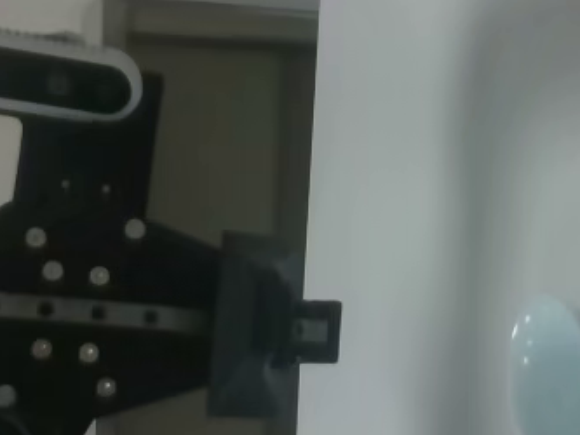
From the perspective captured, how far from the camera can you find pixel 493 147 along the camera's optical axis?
0.47m

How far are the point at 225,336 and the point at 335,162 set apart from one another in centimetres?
43.1

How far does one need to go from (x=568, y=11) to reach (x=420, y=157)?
0.16 meters

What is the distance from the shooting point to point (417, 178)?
0.56 metres

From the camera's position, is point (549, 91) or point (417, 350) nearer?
point (549, 91)

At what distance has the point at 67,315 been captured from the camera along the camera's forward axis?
0.29 metres

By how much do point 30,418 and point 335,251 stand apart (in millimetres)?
430

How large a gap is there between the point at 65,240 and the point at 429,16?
0.31m

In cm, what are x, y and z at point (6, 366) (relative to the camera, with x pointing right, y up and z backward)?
(-7.4, -3.9, -28.5)

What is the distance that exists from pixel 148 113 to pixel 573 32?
190 mm

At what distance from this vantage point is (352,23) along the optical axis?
67.5 centimetres

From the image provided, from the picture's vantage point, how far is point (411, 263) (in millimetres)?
564

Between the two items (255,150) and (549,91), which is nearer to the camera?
(549,91)

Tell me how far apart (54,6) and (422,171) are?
0.54 m

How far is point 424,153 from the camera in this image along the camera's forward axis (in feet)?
1.80

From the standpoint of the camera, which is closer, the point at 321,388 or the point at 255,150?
the point at 321,388

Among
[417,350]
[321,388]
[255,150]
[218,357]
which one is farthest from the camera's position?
[255,150]

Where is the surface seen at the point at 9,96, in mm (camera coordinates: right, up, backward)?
(-69, 30, -267)

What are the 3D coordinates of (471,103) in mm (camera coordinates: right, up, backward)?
(85, 53, -492)

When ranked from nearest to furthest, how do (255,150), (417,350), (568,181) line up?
(568,181), (417,350), (255,150)

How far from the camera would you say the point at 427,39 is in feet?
1.80

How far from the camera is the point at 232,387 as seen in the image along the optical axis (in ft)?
0.94

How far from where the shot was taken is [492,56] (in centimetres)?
47.0
